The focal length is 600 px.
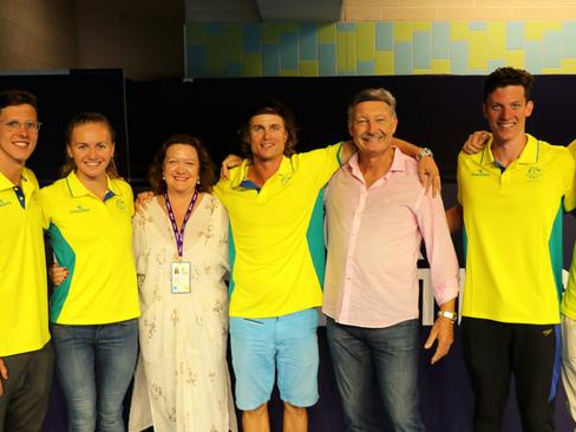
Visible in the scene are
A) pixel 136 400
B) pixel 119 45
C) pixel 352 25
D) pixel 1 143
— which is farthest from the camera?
pixel 119 45

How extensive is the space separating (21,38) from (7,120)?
5.81 m

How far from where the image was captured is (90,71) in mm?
3868

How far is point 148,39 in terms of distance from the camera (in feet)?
29.8

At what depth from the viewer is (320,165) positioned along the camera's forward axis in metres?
2.37

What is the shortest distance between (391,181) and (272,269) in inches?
21.9

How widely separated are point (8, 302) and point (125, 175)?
1.97m

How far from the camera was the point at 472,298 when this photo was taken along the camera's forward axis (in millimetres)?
2155

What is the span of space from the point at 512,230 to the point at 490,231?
8 cm

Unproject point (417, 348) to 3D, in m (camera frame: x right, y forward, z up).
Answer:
(0.48, 2.23, -0.50)

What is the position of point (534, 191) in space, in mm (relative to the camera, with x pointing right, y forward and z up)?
(861, 2062, 85)

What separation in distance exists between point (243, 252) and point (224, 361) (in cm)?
46

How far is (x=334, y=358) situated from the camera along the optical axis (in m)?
2.30

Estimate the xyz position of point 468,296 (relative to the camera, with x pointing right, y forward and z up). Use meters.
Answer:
(0.66, 2.17, -0.30)

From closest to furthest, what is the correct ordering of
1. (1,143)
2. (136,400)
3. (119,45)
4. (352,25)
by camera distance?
(1,143)
(136,400)
(352,25)
(119,45)

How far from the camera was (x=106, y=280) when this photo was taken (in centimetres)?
222

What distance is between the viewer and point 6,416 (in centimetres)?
217

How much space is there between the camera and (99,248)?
2.21m

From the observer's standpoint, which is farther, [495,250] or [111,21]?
[111,21]

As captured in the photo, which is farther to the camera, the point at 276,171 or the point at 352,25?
the point at 352,25

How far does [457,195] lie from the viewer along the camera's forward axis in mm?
2482

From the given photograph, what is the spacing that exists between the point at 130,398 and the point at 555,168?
211 centimetres

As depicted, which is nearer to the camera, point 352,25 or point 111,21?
point 352,25
